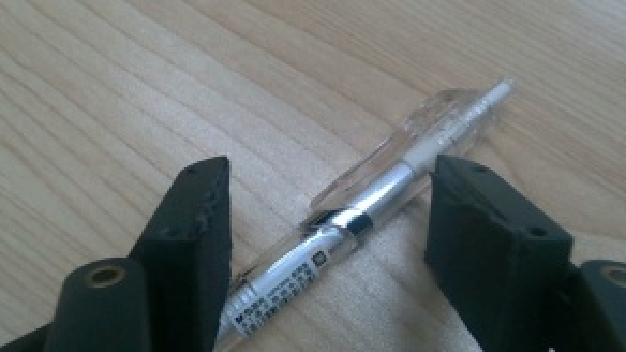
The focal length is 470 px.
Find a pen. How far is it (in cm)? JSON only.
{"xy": [365, 196], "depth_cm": 10.4}
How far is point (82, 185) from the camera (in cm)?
11.7
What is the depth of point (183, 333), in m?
0.070
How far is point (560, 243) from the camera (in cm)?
6.6
